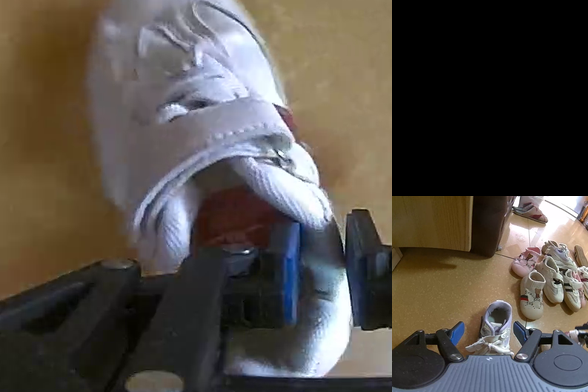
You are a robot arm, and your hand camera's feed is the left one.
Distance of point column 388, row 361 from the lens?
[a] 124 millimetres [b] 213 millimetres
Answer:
[b]
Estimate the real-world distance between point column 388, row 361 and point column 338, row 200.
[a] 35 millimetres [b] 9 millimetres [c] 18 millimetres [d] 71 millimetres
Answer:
[d]
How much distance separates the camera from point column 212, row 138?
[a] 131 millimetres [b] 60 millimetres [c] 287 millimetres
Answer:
[a]
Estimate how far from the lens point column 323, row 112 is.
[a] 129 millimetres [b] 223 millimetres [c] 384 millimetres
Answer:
[b]
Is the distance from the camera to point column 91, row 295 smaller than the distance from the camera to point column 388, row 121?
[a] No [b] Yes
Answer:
[b]
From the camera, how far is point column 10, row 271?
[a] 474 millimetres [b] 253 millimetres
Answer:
[b]
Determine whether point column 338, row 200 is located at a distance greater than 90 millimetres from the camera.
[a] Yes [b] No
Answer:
[a]
